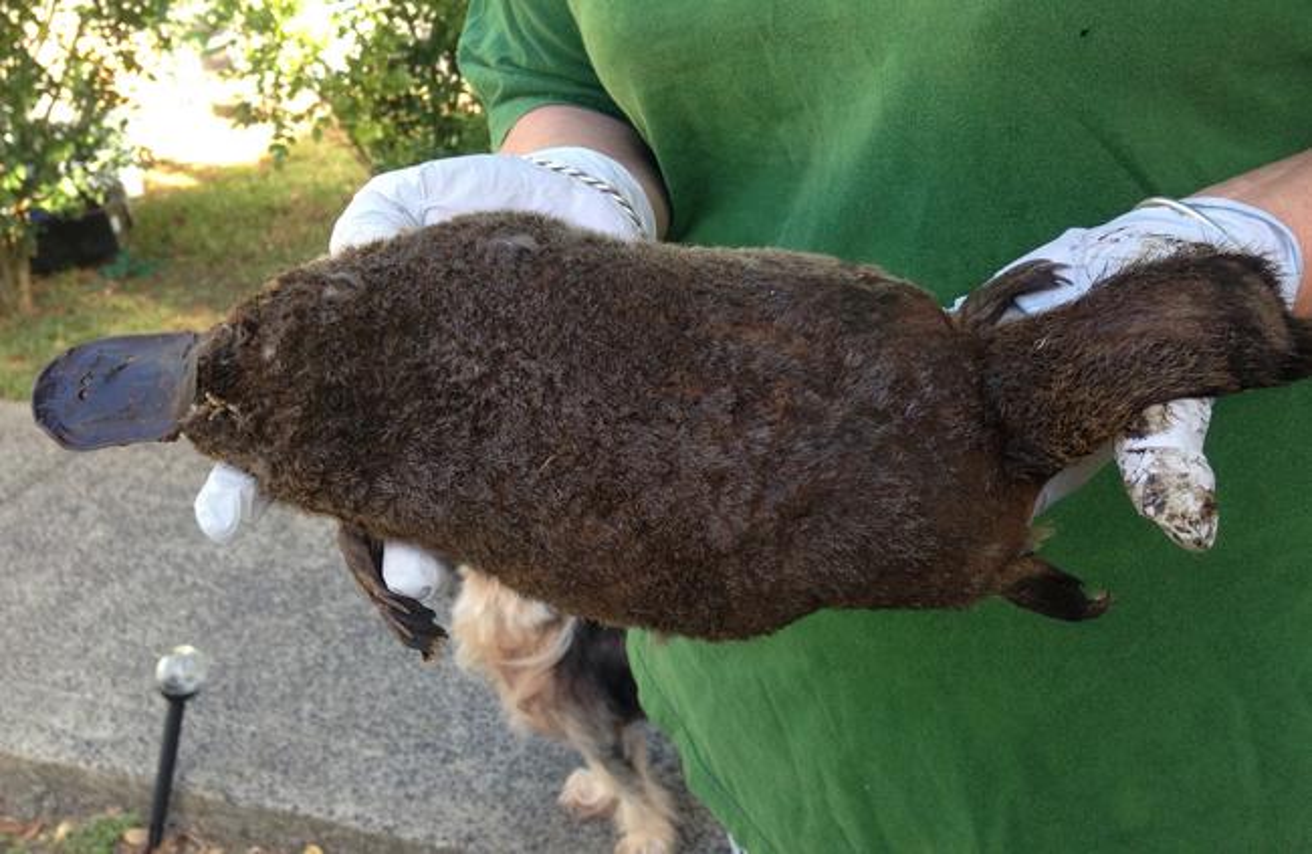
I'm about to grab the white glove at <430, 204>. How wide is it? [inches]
about 4.6in

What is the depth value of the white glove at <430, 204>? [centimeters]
about 72.3cm

